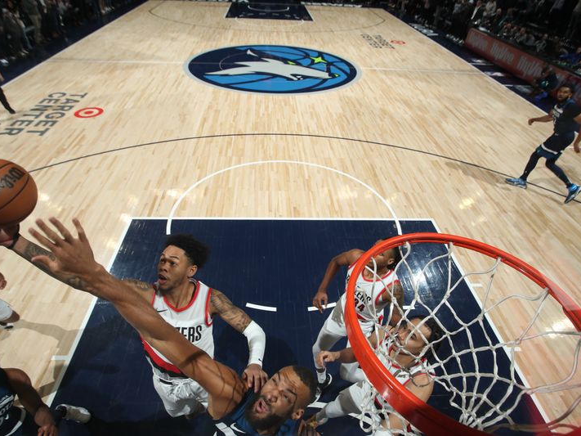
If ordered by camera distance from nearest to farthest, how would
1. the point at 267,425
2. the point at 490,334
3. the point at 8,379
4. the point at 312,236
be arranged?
the point at 267,425 → the point at 8,379 → the point at 490,334 → the point at 312,236

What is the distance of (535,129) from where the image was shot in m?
8.54

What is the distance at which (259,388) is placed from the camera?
2149 mm

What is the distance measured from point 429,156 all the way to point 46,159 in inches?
283

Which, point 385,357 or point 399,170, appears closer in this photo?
point 385,357

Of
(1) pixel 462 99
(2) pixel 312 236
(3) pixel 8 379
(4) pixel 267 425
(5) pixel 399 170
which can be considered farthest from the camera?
(1) pixel 462 99

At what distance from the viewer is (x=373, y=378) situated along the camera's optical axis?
67.8 inches

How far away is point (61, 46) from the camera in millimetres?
11402

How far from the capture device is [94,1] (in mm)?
14469

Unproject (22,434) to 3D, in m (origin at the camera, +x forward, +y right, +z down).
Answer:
(2.84, -2.19, 1.77)

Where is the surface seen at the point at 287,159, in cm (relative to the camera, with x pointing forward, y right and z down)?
(677, -6, -113)

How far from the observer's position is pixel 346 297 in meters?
2.04

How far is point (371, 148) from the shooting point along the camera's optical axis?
23.9ft

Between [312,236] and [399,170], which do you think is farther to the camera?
[399,170]

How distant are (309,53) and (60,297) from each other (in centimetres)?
1119

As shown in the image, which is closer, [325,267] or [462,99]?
[325,267]

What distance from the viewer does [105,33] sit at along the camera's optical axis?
42.6ft

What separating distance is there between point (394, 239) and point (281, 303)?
6.49 ft

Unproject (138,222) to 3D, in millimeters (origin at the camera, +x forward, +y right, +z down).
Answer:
(5060, -2193, 60)

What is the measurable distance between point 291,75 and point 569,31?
12167 mm

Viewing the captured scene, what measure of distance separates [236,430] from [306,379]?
2.00 feet

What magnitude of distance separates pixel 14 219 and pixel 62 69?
376 inches

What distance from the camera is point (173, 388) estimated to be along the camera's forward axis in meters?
2.56
